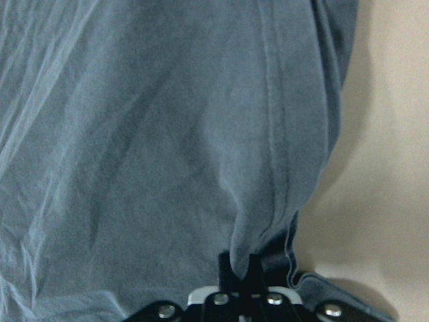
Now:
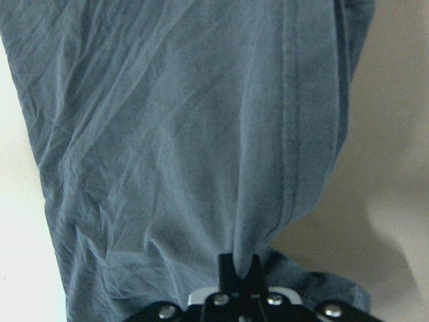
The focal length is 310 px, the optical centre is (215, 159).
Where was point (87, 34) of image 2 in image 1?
out of view
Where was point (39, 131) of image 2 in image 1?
out of view
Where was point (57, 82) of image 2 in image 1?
out of view
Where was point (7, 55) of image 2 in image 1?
out of view
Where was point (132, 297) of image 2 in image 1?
out of view
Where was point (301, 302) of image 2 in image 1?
on the gripper
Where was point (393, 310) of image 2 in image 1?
out of view
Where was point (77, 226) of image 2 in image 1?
out of view
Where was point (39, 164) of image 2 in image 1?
out of view
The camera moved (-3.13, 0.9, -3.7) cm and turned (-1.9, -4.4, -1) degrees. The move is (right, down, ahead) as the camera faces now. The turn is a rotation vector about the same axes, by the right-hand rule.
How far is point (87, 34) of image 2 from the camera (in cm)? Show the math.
In image 1: out of view, so can't triangulate
Estimated depth ~ 27.8 cm
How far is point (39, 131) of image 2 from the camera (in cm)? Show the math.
In image 1: out of view, so can't triangulate
Estimated depth ~ 33.3 cm
